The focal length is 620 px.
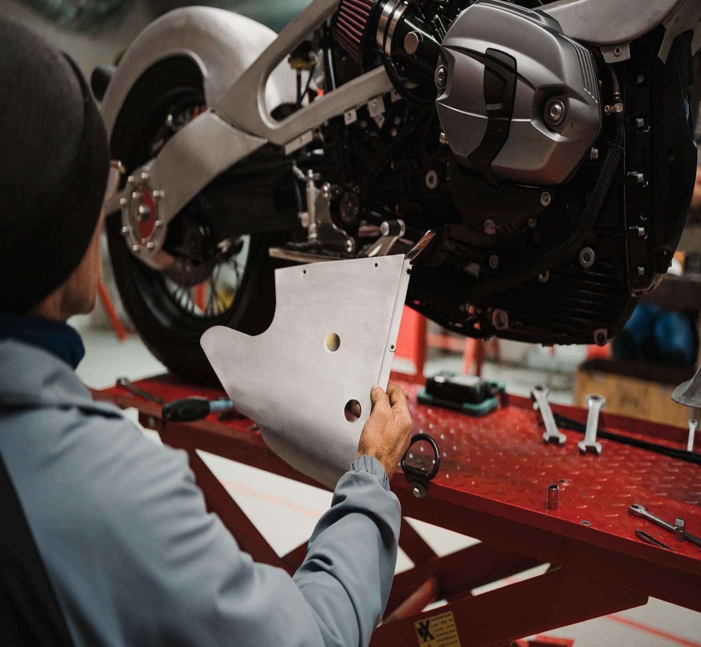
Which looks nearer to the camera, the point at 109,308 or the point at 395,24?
the point at 395,24

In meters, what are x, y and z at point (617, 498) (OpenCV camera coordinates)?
(0.48, 0.31, 1.10)

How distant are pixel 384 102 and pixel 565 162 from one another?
0.45m

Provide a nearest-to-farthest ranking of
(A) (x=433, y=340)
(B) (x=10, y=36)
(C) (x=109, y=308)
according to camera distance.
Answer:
(B) (x=10, y=36)
(A) (x=433, y=340)
(C) (x=109, y=308)

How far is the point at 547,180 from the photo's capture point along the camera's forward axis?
1.08m

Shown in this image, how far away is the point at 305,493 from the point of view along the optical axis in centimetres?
250

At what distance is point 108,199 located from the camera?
1.93m

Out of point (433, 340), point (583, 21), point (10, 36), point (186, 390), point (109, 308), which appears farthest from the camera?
point (109, 308)

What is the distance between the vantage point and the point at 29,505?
0.50 metres

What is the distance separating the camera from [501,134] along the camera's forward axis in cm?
105

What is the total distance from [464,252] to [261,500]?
1522 mm

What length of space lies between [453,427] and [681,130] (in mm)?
789

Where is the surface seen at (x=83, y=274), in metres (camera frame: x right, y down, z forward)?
(-0.27, -0.05, 0.62)

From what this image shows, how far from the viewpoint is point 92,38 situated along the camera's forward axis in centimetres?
465

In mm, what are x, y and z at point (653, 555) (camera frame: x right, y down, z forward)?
(449, 344, 917)

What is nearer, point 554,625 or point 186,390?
point 554,625

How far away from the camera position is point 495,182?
113 cm

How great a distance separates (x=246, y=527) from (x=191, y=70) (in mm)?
1268

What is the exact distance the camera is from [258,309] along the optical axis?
1.66 m

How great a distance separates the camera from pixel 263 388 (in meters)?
1.24

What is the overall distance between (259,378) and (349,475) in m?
0.46

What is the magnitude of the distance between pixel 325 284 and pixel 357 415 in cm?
26
